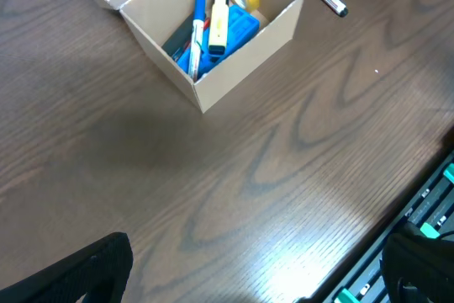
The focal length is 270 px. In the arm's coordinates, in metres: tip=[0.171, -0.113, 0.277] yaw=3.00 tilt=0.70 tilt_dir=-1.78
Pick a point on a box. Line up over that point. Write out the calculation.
Box: at (154, 17)
Going straight down, the gripper lands at: (241, 227)
Gap right in the picture ~ -0.128 m
Gap up in the picture ~ 0.281 m
Picture right, in the arm's axes = (cos(yaw), sin(yaw)) = (cos(3.00), sin(3.00)) = (-0.990, 0.141)
Picture up, in the arm's axes = (-sin(yaw), cos(yaw)) = (-0.141, -0.990)
Move = gap right * picture right + gap up * picture up = -0.128 * (-0.990, 0.141) + 0.281 * (-0.141, -0.990) = (0.087, -0.296) m
Goal = tip + move = (0.171, -0.113) + (0.087, -0.296) = (0.258, -0.409) m
Length of the move = sqrt(0.087**2 + (-0.296)**2) = 0.309 m
Lined up already (within 0.02 m)? 0.309 >= 0.02, so no
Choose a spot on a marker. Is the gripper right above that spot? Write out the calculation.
Marker: at (197, 34)
Going straight down, the gripper lands at: (241, 227)
Gap right in the picture ~ -0.069 m
Gap up in the picture ~ 0.264 m
Picture right, in the arm's axes = (cos(yaw), sin(yaw)) = (cos(3.00), sin(3.00)) = (-0.990, 0.141)
Picture up, in the arm's axes = (-sin(yaw), cos(yaw)) = (-0.141, -0.990)
Move = gap right * picture right + gap up * picture up = -0.069 * (-0.990, 0.141) + 0.264 * (-0.141, -0.990) = (0.031, -0.271) m
Goal = tip + move = (0.171, -0.113) + (0.031, -0.271) = (0.202, -0.384) m
Length of the move = sqrt(0.031**2 + (-0.271)**2) = 0.273 m
Lined up (within 0.02 m)? 0.273 >= 0.02, so no
